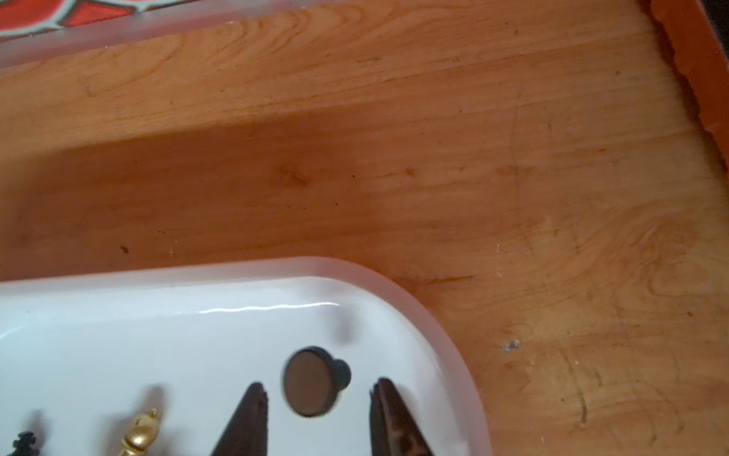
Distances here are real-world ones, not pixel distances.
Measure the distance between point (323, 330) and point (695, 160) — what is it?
181 millimetres

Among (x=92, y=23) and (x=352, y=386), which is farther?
(x=92, y=23)

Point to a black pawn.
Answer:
(312,381)

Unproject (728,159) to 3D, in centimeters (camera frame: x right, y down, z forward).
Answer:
(15.1, -2.8, 17.5)

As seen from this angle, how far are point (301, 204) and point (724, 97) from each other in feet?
0.593

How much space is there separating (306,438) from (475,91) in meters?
0.171

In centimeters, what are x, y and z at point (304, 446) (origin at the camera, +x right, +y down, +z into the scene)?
(-2.7, 8.7, 17.1)

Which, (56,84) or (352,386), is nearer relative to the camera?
(352,386)

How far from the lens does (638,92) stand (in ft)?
0.620

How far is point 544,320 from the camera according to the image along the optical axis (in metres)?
0.179

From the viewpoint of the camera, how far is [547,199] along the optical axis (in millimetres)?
185

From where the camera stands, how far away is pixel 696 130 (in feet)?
0.611

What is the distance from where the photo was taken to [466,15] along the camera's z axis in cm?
19.6

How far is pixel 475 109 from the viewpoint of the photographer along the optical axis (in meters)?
0.190

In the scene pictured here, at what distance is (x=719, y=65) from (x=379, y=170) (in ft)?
0.457

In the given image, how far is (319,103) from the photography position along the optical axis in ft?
0.630

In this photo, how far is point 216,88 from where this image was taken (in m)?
0.194
